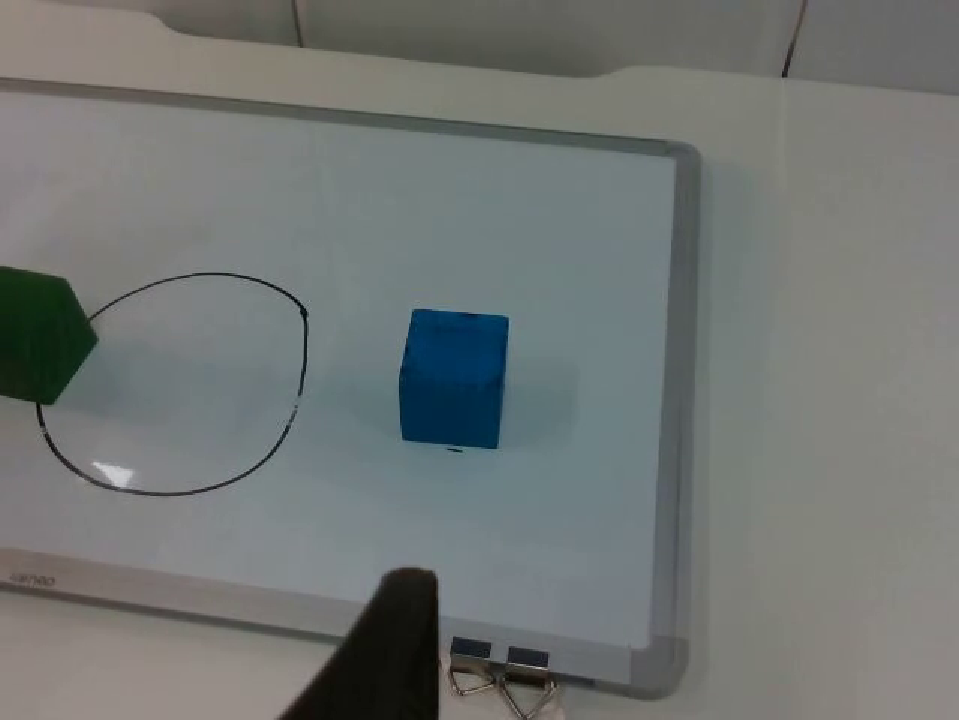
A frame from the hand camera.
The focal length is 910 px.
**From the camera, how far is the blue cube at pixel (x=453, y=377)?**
Close to 0.430 m.

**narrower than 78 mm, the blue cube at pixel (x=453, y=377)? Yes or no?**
yes

